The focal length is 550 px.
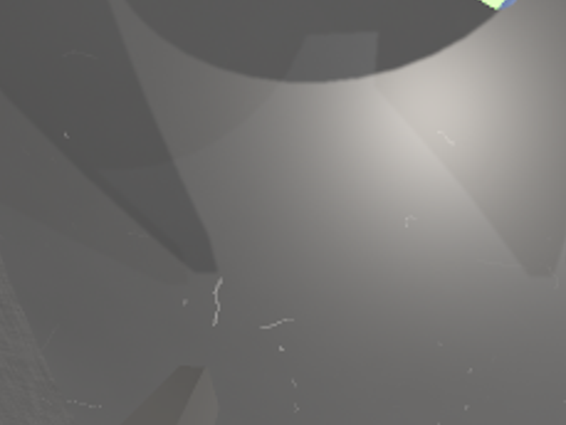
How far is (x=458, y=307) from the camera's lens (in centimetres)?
13.0

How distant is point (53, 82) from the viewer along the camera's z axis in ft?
0.36

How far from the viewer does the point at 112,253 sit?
13.6cm

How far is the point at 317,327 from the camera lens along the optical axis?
0.14 m

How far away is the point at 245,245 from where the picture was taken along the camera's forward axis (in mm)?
128

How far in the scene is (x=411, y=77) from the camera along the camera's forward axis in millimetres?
97

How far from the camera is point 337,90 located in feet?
0.33

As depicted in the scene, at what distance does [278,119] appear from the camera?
0.11 m

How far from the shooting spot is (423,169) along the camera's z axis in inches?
4.27
